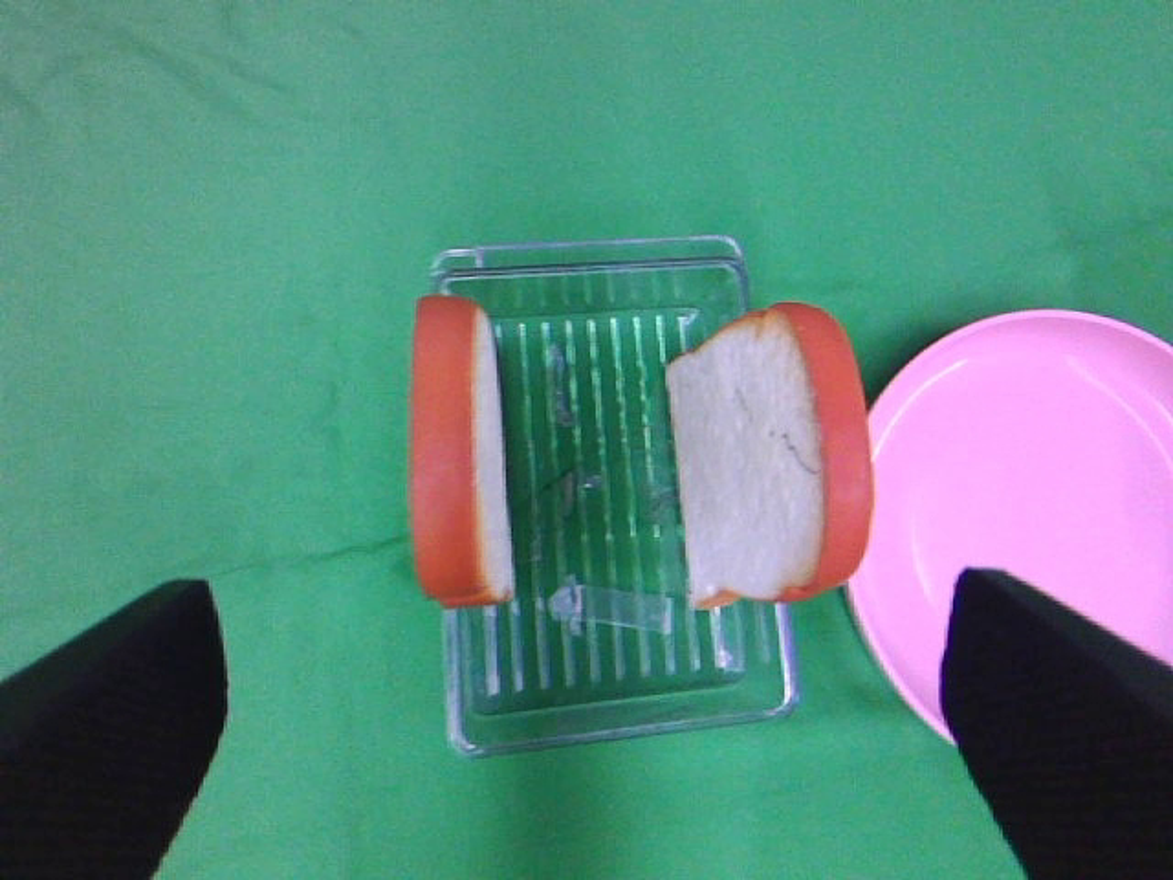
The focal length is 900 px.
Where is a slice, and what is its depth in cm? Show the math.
Location: (459, 440)
Edges: (443, 296), (467, 603)
Size in the image = √((467 - 443)² + (603 - 296)²) = 308 px
Real size ≈ 9.7 cm
Distance = focal length × real size / size in the image = 900 × 9.7 / 308 = 28.3 cm
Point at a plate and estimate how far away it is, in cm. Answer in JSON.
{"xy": [1023, 431], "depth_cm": 43.1}
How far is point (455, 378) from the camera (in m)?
0.276
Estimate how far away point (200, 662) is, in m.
0.114
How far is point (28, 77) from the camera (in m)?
0.418
